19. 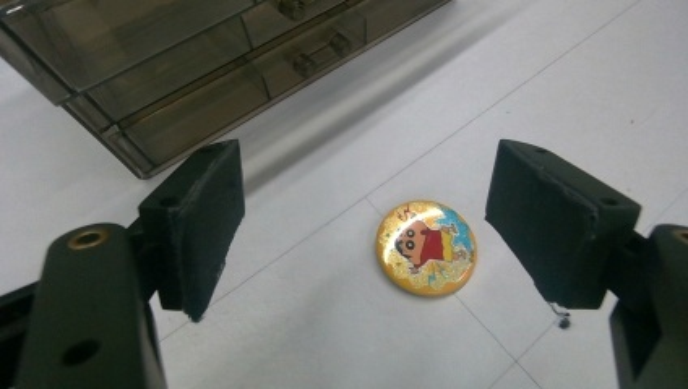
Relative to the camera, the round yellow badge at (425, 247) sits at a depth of 15 centimeters.
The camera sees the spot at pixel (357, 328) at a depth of 14 centimeters.
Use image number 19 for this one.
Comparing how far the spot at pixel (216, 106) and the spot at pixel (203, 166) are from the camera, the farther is the spot at pixel (216, 106).
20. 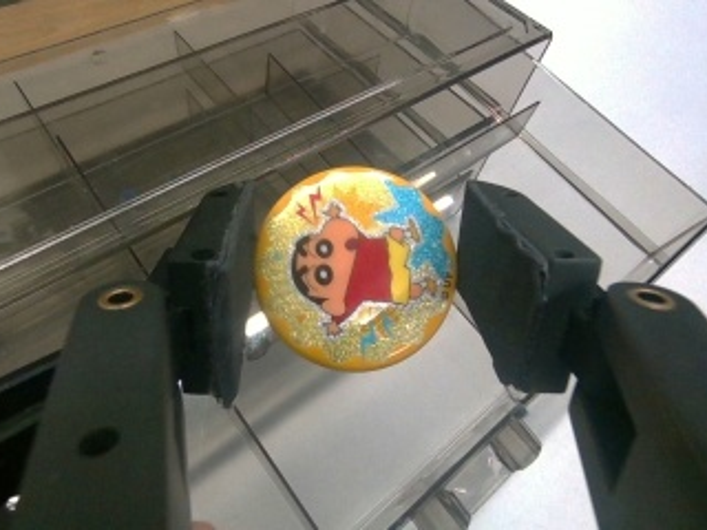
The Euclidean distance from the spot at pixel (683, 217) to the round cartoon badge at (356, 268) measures 26 centimeters.
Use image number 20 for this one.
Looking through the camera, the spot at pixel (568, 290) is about 8 centimeters away.
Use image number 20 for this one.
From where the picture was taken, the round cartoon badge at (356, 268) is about 10 centimeters away.
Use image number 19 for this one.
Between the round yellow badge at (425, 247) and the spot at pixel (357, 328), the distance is 4 centimeters.
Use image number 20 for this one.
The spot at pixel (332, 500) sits 17 centimeters from the camera.
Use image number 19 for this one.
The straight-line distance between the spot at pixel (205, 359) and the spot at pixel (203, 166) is 9 centimeters.
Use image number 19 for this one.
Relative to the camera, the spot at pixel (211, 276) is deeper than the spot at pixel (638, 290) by 2 centimeters.
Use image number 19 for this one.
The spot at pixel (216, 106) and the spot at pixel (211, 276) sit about 12 centimeters from each other.
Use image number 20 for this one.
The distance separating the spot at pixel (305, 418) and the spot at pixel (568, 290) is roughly 13 centimeters.
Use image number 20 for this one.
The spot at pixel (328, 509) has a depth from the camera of 17 centimeters.
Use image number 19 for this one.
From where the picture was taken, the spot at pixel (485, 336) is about 14 centimeters away.
